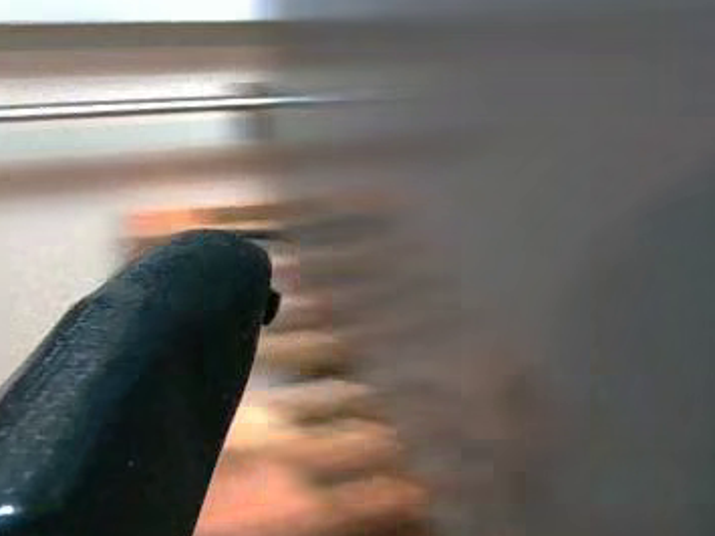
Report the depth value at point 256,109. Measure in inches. Somewhere near 20.7 inches.
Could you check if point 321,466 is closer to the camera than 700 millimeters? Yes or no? Yes.
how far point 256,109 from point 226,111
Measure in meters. About 0.019 meters.
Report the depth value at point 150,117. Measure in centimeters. That's 51.3 centimeters.
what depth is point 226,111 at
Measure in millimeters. 526 millimeters or so.
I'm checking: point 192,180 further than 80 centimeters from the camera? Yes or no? No.
